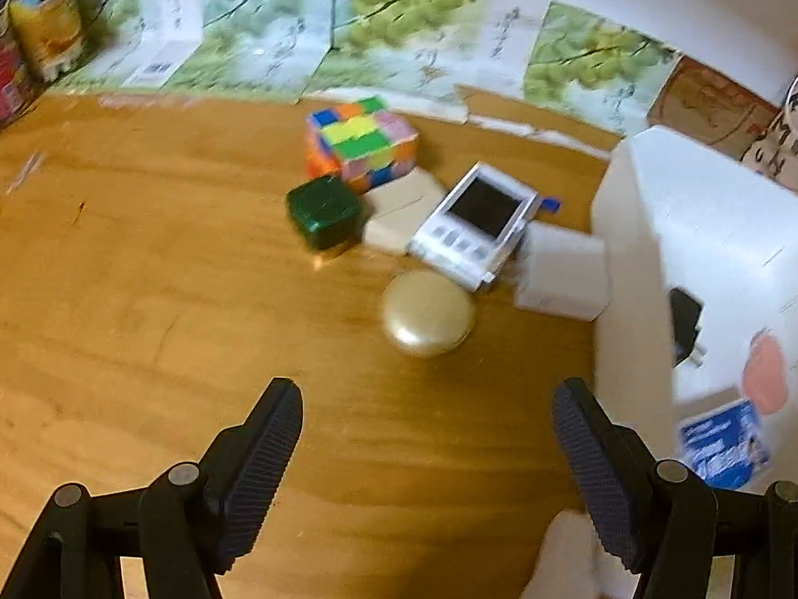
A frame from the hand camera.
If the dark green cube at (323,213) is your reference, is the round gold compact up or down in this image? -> down
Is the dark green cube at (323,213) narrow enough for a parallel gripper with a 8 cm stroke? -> yes
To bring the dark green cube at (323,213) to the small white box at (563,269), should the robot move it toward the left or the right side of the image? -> right
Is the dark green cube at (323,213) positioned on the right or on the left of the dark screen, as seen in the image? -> left
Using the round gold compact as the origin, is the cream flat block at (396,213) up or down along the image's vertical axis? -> up
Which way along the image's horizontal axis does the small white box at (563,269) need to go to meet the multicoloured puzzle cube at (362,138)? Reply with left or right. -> left
